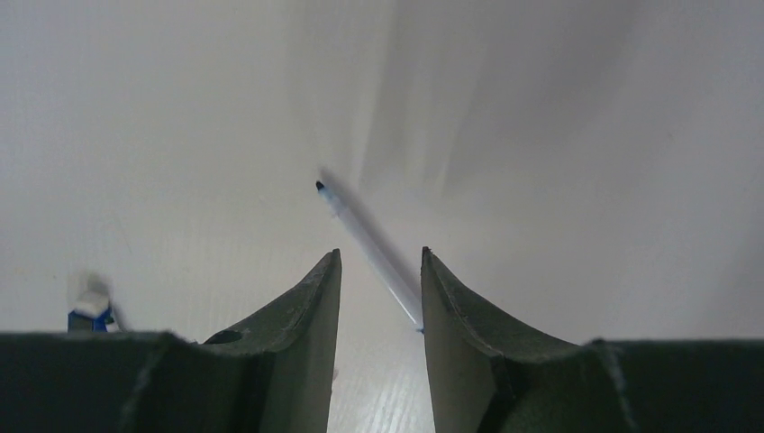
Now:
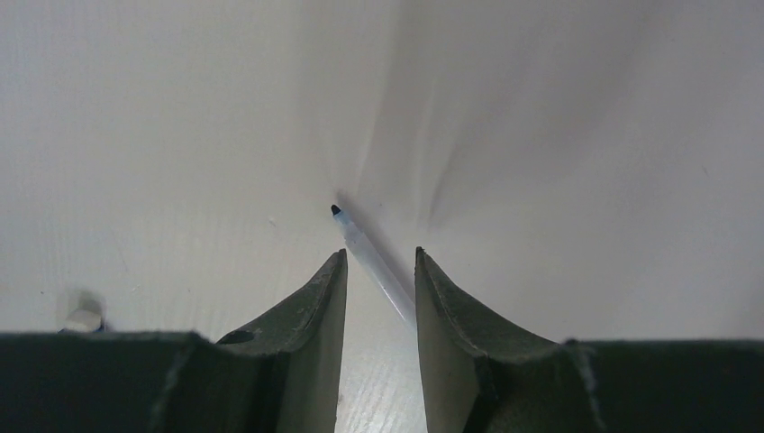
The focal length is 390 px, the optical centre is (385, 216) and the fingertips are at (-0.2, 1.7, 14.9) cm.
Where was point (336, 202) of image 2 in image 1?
[320, 178]
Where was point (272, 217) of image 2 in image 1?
[262, 196]
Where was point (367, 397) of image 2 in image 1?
[364, 372]
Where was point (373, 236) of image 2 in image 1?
[358, 211]
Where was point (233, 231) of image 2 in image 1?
[227, 210]
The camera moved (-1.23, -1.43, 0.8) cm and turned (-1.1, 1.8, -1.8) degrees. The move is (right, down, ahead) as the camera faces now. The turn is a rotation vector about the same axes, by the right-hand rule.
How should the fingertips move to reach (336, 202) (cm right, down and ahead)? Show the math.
Match in image 1: (320, 178)
Lens distortion: small
With the camera's turn undone = (320, 178) rotated by (1.1, -1.8, 1.8) degrees = (309, 168)
Shift in y = 168 - 202 = -34 px
Pixels from centre = 168 - 216 = -48 px
Depth = (focal length * move down - pixels from centre * move ahead) / shift = (390 * (-1.43) - (-48) * 0.8) / (-34) = (-557.7 - (-38.4)) / (-34) = -519.3 / (-34) = 15.3 cm
Right of the camera = (x - centre x) * depth / focal length = (336 - 385) * 15.3 / 390 = -1.9 cm
Down from the camera = (y - centre y) * depth / focal length = (202 - 216) * 15.3 / 390 = -0.5 cm
Offset = (right, down, depth) - fingertips = (-1.9, -0.5, 15.3) - (-0.2, 1.7, 14.9) = (-1.7, -2.2, 0.4) cm
Is that point where the fingertips would close? no
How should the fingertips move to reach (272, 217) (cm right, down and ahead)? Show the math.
Match in image 1: (262, 196)
Lens distortion: small
With the camera's turn undone = (262, 196) rotated by (1.1, -1.8, 1.8) degrees = (249, 184)
Shift in y = 184 - 217 = -33 px
Pixels from centre = 184 - 216 = -32 px
Depth = (focal length * move down - pixels from centre * move ahead) / shift = (390 * (-1.43) - (-32) * 0.8) / (-33) = (-557.7 - (-25.6)) / (-33) = -532.1 / (-33) = 16.1 cm
Right of the camera = (x - centre x) * depth / focal length = (272 - 385) * 16.1 / 390 = -4.7 cm
Down from the camera = (y - centre y) * depth / focal length = (217 - 216) * 16.1 / 390 = 0.0 cm
Offset = (right, down, depth) - fingertips = (-4.7, 0.0, 16.1) - (-0.2, 1.7, 14.9) = (-4.5, -1.7, 1.2) cm
Is that point where the fingertips would close? no
